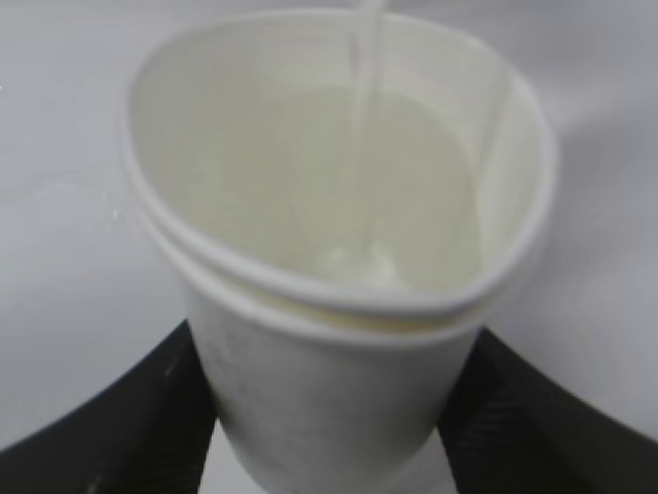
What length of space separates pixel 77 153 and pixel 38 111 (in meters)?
0.04

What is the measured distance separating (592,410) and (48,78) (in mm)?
284

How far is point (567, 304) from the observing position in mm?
169

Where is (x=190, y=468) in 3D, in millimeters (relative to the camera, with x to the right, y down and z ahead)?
(-25, 43, 91)

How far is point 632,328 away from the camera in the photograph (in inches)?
6.40

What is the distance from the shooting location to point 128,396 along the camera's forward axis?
7.9 centimetres

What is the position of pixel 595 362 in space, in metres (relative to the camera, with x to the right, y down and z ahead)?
(0.082, 0.041, 0.157)

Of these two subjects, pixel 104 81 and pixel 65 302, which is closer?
pixel 65 302

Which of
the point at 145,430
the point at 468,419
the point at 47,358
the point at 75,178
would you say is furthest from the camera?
the point at 75,178

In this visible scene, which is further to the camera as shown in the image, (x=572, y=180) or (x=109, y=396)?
(x=572, y=180)

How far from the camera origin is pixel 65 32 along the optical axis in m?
0.29

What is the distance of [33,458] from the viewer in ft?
0.20

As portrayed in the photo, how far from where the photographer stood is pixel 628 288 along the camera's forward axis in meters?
0.17

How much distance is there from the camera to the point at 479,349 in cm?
9.4

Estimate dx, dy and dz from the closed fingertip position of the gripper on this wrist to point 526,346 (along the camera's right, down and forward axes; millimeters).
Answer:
(63, 12, 40)

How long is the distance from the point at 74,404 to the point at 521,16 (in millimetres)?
267

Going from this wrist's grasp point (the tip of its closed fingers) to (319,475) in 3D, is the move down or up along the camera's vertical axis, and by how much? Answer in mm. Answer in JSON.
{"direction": "down", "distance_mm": 23}

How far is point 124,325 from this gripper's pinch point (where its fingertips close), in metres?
0.09

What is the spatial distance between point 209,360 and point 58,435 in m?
0.03

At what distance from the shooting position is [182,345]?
3.72 inches

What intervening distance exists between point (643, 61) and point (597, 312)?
141mm

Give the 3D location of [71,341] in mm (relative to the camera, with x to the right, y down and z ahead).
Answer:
(-89, 39, 175)

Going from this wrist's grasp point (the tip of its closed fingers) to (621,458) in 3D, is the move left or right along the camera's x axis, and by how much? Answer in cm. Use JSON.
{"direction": "right", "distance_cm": 3.7}

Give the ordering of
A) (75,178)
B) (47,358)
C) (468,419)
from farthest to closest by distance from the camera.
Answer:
(75,178) → (47,358) → (468,419)

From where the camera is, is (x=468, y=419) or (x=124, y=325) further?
(x=124, y=325)

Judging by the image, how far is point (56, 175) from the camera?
0.22 metres

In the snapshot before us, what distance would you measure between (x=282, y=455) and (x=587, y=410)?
54 millimetres
